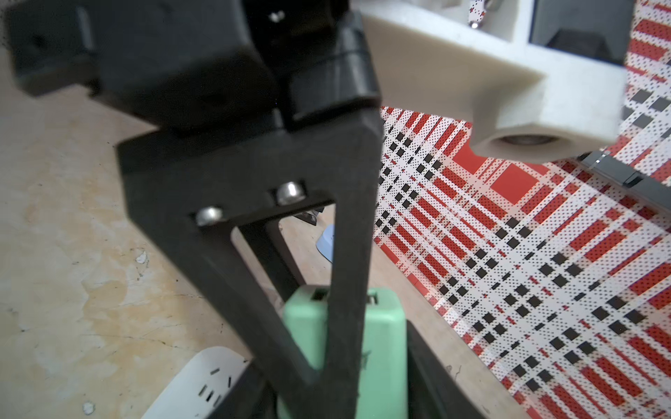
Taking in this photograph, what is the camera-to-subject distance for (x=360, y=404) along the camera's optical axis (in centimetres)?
7.0

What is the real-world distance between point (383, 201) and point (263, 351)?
0.716 m

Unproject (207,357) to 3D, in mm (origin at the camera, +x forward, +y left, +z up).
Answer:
(186, 105, -114)

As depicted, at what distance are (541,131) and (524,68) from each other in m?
0.018

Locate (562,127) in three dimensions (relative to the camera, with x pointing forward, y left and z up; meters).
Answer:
(0.067, -0.063, 0.020)

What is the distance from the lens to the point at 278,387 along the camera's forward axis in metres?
0.063

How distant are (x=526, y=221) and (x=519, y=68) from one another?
63.0cm

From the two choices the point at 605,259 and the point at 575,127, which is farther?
the point at 605,259

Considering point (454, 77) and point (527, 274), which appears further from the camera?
point (527, 274)

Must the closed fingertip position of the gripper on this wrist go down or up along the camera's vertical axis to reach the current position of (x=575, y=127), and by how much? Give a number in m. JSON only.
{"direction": "up", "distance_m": 0.071}

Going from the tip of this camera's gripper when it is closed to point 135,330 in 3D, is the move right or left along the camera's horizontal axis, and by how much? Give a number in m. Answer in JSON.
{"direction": "left", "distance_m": 0.171}

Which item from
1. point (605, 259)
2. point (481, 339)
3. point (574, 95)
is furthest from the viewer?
point (481, 339)

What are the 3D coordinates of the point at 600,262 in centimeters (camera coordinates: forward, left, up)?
(48.2, -53.6, -11.2)

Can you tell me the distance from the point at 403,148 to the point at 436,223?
231 millimetres

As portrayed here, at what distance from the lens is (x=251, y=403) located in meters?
0.060

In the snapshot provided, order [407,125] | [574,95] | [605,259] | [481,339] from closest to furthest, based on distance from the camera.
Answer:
[574,95]
[605,259]
[481,339]
[407,125]

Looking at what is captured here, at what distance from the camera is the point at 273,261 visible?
0.346ft

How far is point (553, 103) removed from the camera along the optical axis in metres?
0.065

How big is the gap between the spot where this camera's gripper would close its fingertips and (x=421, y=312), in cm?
51.8

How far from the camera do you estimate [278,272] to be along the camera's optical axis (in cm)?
10.5

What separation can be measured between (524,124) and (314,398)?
0.308ft

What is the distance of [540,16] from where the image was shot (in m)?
0.064

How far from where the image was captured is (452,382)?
0.212 ft

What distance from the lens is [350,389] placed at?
0.062 m

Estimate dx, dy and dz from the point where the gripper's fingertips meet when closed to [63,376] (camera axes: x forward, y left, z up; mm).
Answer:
(61, 182, -56)

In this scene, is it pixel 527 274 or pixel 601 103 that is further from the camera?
pixel 527 274

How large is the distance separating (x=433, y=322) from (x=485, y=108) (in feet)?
1.831
